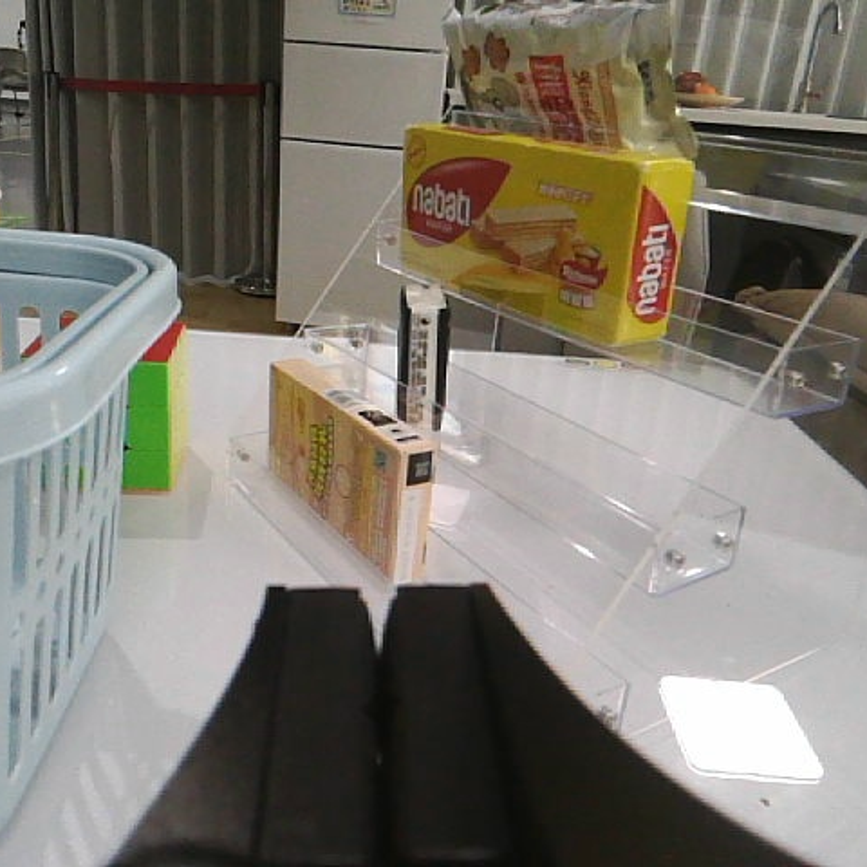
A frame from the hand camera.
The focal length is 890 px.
### would the yellow wafer box at (562, 233) be more than 20 cm across
no

### the depth at the small carton at (358, 465)? Reply in plain English.
The camera is separated from the small carton at (358, 465) by 48.9 cm.

### What is the distance between the camera and the yellow wafer box at (562, 233)? Reply in plain English.
The yellow wafer box at (562, 233) sits 45.6 cm from the camera.

